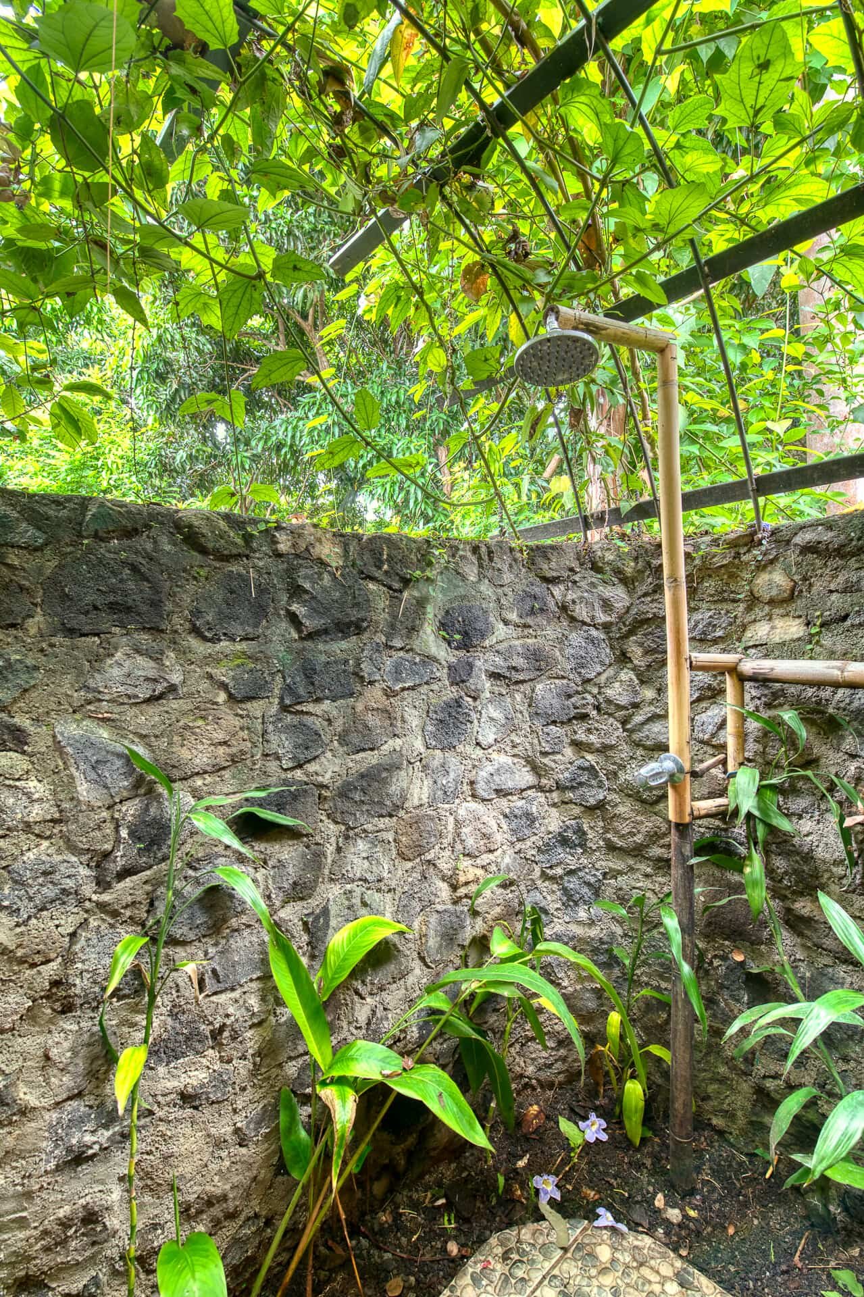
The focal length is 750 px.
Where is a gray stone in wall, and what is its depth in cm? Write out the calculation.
Pixel: (105, 592)
Edges: (43, 597), (167, 588)
Apparent size = √((167 - 43)² + (597 - 588)²) = 124 px
Physical size ≈ 27.1 cm
Depth = focal length · physical size / apparent size = 750 · 27.1 / 124 = 163.9 cm
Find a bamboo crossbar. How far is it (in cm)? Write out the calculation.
Pixel: (614, 329)
Edges: (550, 313), (668, 344)
Apparent size = √((668 - 550)² + (344 - 313)²) = 122 px
Physical size ≈ 29.0 cm
Depth = focal length · physical size / apparent size = 750 · 29.0 / 122 = 178.3 cm
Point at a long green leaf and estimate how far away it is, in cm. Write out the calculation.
Pixel: (525, 981)
Edges: (454, 969), (584, 1046)
Apparent size = √((584 - 454)² + (1046 - 969)²) = 151 px
Physical size ≈ 35.7 cm
Depth = focal length · physical size / apparent size = 750 · 35.7 / 151 = 177.3 cm
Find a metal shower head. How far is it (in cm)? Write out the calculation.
Pixel: (555, 358)
Edges: (514, 367), (598, 348)
Apparent size = √((598 - 514)² + (367 - 348)²) = 86 px
Physical size ≈ 18.6 cm
Depth = focal length · physical size / apparent size = 750 · 18.6 / 86 = 162.2 cm
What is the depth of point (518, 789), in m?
2.403
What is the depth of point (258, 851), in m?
1.833
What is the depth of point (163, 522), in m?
1.705
